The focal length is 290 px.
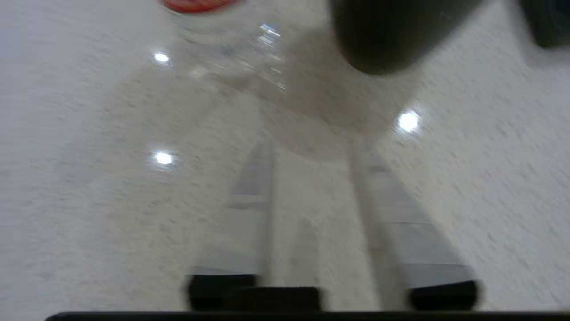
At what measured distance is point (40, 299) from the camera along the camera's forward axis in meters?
0.175

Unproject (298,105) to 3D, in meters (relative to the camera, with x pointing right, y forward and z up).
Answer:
(0.009, 0.200, 0.041)

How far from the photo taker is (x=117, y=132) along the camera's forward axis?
20.4cm

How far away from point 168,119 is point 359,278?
163 millimetres

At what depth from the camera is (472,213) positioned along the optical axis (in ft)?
0.560

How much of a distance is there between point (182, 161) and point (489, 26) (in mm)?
237

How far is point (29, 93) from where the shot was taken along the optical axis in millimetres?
219

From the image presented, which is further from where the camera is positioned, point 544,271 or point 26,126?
point 26,126

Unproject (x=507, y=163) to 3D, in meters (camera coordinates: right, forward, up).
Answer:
(0.138, 0.177, 0.002)

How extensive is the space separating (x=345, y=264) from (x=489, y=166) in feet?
0.354

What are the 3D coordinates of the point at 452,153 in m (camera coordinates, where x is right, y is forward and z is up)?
(0.106, 0.182, 0.008)

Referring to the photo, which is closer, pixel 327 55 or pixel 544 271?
pixel 544 271

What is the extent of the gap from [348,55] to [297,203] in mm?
106

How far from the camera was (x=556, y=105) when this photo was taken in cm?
18.5

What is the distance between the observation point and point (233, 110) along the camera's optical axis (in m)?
0.203

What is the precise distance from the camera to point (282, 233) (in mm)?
176

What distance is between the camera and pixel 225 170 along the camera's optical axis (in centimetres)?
19.0

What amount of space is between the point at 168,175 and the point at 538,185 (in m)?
0.230

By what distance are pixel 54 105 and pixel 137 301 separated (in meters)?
0.157

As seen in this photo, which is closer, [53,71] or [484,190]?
[484,190]

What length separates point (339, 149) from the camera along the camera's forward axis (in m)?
0.188
